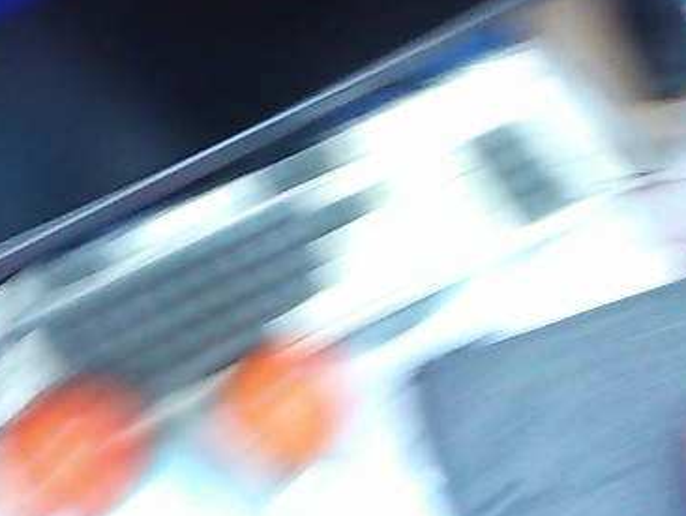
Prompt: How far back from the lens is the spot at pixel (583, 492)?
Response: 0.462 m

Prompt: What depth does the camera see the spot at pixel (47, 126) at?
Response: 0.379 m

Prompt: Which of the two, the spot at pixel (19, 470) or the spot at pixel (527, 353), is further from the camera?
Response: the spot at pixel (527, 353)

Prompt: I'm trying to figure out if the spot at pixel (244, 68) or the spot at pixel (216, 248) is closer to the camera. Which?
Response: the spot at pixel (244, 68)

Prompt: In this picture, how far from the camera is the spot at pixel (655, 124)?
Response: 0.610 m

